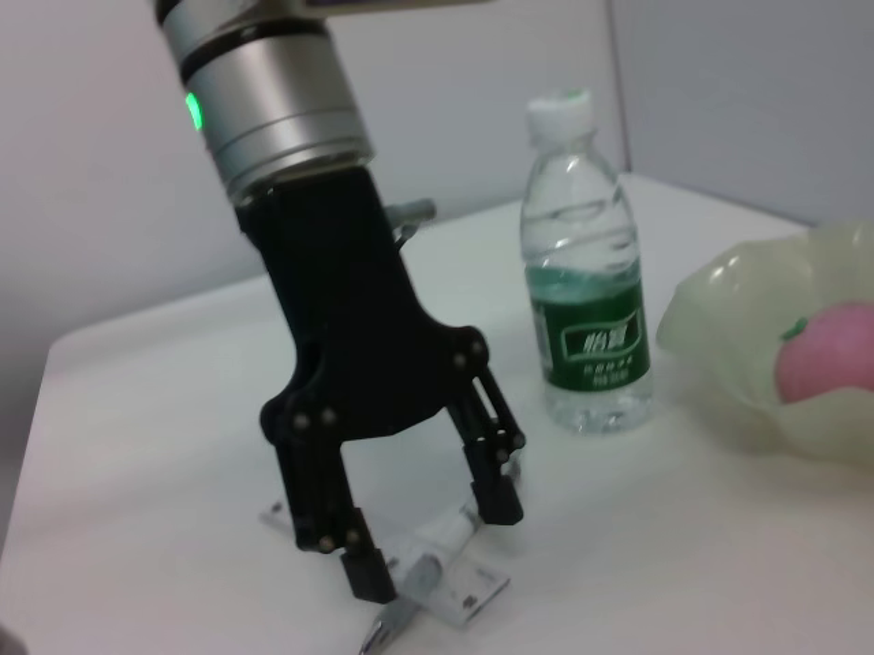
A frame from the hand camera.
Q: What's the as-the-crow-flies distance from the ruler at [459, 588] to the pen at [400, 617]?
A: 0.028 metres.
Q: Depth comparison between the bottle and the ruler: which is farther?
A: The bottle.
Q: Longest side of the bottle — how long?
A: 0.174 metres.
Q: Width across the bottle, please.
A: 0.058 metres.
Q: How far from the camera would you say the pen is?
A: 0.345 metres.
